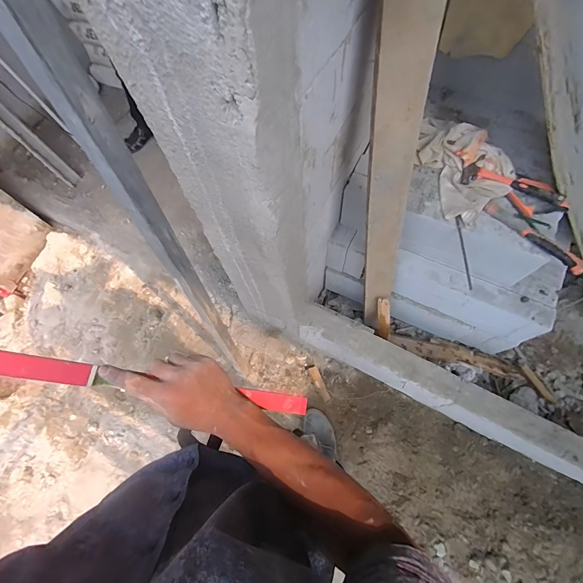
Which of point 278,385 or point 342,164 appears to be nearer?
point 342,164

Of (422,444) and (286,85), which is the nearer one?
(286,85)

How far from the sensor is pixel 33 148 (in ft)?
5.75

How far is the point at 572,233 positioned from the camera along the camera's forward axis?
3.452 ft

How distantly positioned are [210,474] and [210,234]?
0.59 m

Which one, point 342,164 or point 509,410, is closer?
point 342,164

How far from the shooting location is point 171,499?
34.4 centimetres

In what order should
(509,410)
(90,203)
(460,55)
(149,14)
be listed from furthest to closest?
(90,203)
(509,410)
(460,55)
(149,14)

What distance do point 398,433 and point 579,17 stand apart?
4.555 feet

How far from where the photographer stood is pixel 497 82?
1.00 m

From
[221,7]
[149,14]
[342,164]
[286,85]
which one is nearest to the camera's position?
[221,7]

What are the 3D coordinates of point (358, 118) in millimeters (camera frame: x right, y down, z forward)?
(170, -437, 827)

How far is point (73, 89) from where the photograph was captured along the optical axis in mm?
312

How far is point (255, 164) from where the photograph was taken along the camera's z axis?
19.80 inches

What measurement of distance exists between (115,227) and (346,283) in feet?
4.07

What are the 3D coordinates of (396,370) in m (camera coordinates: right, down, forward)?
(0.374, 0.280, 1.162)

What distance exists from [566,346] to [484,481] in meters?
0.67

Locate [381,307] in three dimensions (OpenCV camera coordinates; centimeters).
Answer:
(33.1, 6.1, 120.5)

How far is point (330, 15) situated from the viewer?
45.5 cm

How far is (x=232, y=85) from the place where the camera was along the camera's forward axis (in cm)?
39.5

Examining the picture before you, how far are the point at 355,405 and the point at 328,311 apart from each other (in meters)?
0.42

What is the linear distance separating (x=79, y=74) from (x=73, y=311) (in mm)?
1606

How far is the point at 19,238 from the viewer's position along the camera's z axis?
1.71 metres
